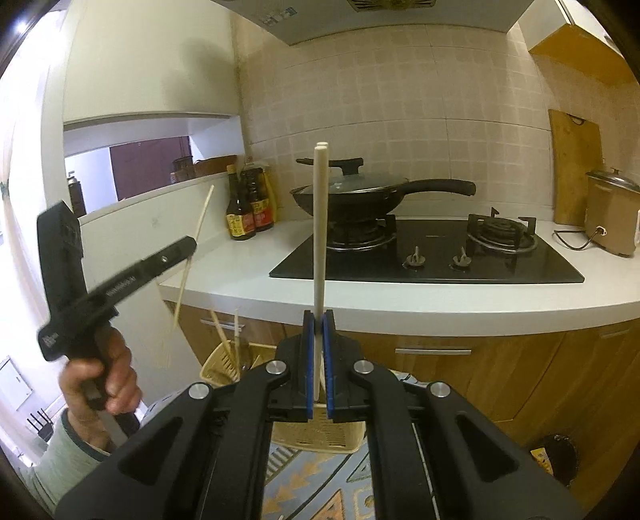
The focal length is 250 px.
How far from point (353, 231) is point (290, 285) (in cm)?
25.2

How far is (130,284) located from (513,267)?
612 mm

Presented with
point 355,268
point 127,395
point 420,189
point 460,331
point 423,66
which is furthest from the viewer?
point 423,66

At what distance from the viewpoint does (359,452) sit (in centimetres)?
26.1

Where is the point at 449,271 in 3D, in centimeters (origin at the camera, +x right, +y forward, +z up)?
(25.8, 43.9, -2.1)

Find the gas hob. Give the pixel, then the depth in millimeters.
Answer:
[428, 256], 512 millimeters

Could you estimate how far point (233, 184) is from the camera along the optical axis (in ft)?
2.669

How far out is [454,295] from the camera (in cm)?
37.4

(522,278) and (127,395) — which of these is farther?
(522,278)

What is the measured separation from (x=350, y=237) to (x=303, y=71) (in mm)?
715

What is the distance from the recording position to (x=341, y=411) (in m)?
0.067

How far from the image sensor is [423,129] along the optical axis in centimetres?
72.8

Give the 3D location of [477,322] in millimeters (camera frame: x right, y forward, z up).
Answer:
(255, 328, -100)

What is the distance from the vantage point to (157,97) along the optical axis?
0.509 m

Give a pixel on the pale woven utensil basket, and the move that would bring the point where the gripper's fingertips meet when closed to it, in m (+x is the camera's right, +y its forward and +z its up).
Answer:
(316, 432), offset (-0.004, 0.112, -0.169)

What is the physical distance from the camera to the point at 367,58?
0.667 metres

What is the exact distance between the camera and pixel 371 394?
0.228 ft

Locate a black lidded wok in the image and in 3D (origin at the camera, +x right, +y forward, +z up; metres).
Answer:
[352, 196], at (0.073, 0.513, 0.137)

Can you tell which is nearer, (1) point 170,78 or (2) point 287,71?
(1) point 170,78

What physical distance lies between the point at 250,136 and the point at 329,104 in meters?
0.378

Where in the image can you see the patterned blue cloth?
(320, 488)
